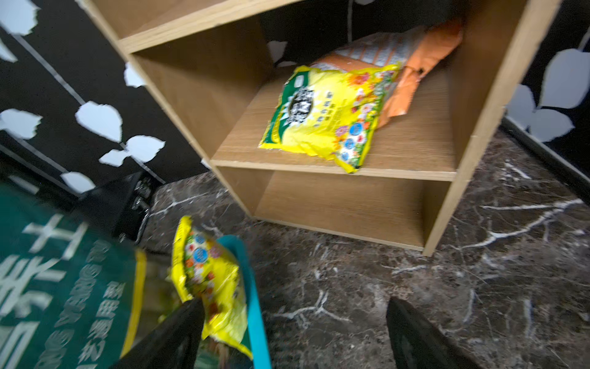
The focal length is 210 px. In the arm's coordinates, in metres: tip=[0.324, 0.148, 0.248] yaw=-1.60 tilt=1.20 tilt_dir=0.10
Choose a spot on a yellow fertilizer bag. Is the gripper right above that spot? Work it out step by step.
Yellow fertilizer bag: pixel (324, 121)
Going straight down, the gripper lands at: (351, 356)
Gap right in the image ≈ 0.025 m (measured in the arm's xy plane; from this camera angle, the point appears left of the landing spot)
Gap up in the image ≈ 0.188 m
Image right, in the arm's axes = (cos(yaw), sin(yaw)) = (cos(-1.60), sin(-1.60)) = (-0.029, -1.000)
Image up, in the arm's axes = (-sin(yaw), cos(yaw)) = (1.000, -0.029)
Move = gap right × image right + gap up × image up = 0.025 × (-0.029, -1.000) + 0.188 × (1.000, -0.029) = (0.187, -0.030) m
Target = tip + move = (0.324, 0.148) + (0.187, -0.030) = (0.511, 0.118) m
Distance to move = √(0.187² + (-0.030)²) = 0.189 m
Lined up (within 0.02 m)? 0.189 ≥ 0.02, so no
